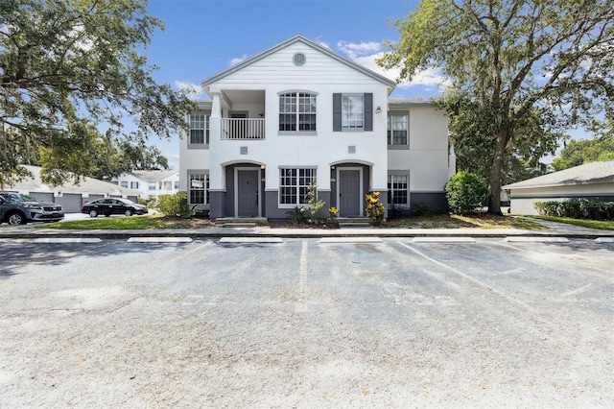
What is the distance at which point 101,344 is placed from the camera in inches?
131

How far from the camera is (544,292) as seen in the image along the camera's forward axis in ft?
16.8

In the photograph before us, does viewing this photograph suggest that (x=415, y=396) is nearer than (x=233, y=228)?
Yes

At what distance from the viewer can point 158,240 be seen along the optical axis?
11.0 m

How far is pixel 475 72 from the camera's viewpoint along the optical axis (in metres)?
14.9

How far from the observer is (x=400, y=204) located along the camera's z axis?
679 inches

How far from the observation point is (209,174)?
51.4ft

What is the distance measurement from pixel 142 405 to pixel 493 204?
18195 mm

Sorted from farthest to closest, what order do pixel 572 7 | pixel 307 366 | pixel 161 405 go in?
pixel 572 7 → pixel 307 366 → pixel 161 405

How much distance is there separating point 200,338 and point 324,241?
25.3 feet

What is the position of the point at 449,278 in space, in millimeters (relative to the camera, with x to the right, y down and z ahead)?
(2650, 1383, 5973)

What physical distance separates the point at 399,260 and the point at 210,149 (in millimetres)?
10851

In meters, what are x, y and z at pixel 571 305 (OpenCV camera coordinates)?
(3.69, 1.41, 4.49)

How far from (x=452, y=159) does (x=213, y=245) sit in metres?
13.6

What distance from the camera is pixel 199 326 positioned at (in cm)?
378

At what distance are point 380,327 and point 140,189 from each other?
200ft

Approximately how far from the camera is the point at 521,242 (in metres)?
10.9

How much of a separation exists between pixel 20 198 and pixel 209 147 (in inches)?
420

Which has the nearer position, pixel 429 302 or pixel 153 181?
pixel 429 302

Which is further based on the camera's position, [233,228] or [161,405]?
[233,228]

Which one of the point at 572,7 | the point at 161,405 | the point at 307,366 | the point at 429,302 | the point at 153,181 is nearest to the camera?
the point at 161,405

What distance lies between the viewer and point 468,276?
6.20 meters

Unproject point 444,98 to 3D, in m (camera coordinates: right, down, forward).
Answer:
(7.30, -5.62, 17.02)
